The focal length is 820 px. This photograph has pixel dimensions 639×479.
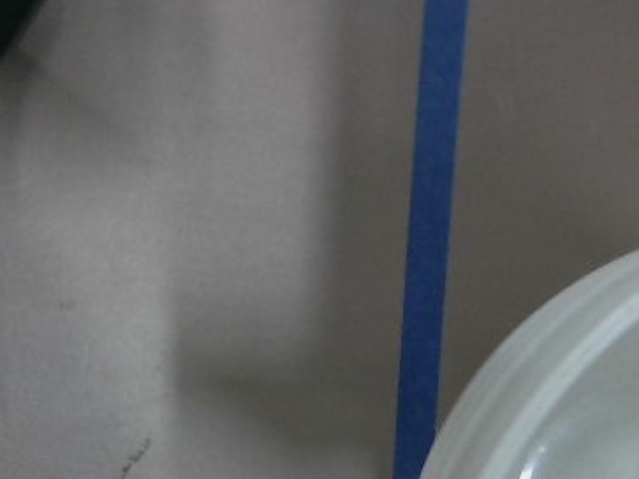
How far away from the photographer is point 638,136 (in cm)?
19.7

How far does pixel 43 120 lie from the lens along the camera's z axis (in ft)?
0.626

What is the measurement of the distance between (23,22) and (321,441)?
0.388 ft

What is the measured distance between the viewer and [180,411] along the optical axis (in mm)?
197

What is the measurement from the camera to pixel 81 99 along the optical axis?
19.1 cm

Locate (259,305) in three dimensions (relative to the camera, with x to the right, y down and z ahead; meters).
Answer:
(-0.014, 0.016, 0.196)

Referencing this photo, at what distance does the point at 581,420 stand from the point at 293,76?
10.5 cm

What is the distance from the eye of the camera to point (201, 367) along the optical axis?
0.196 m

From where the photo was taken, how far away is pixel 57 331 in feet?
0.638

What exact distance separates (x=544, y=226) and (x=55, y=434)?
0.422 feet

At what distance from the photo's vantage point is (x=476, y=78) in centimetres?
19.4

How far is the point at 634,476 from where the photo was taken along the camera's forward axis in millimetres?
191

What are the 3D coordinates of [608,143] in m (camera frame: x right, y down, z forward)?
(0.069, -0.023, 0.196)

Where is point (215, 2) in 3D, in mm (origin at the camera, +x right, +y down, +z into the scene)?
(-23, -53, 190)

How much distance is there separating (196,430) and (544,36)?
4.93 inches

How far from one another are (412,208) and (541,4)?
55 millimetres

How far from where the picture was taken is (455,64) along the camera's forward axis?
0.193 metres

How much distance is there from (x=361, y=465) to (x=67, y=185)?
97 mm
